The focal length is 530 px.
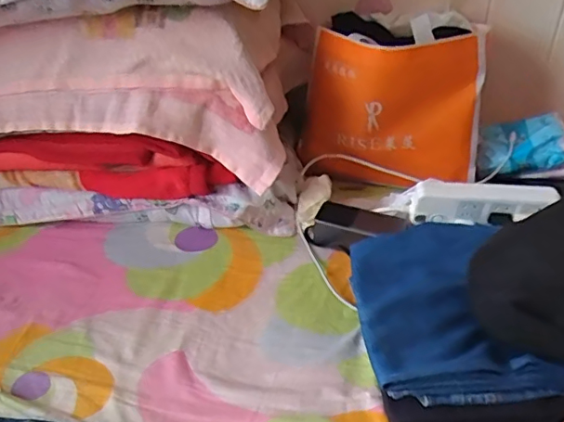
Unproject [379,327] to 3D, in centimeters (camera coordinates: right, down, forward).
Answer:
(10.9, 13.1, 60.5)

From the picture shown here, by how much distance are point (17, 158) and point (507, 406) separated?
2.438 feet

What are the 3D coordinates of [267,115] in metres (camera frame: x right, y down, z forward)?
(-0.020, -0.126, 0.706)

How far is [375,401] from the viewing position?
1.924 feet

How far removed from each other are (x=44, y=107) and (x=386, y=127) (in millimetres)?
501

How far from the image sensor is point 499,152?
86.4 cm

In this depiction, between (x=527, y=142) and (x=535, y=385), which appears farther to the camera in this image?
(x=527, y=142)

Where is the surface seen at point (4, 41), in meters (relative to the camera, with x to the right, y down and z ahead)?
(-0.386, -0.236, 0.720)

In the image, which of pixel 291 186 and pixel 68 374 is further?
pixel 291 186

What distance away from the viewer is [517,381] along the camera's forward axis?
55.7 cm

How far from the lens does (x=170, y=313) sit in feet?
2.29

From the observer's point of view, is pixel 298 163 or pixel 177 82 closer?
pixel 177 82

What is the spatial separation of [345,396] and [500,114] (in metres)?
0.73

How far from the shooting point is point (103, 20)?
0.69 metres

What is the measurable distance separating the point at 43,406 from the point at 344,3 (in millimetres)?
752

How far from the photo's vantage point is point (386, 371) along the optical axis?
1.819 feet

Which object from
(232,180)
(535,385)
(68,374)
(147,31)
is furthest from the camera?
(232,180)

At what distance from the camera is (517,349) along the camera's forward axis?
59.5 cm

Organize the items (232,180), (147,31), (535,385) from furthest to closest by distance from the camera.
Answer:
(232,180), (147,31), (535,385)

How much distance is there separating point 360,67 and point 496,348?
403 mm

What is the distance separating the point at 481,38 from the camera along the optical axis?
0.78 m

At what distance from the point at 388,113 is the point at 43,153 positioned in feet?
1.71

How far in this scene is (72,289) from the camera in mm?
732
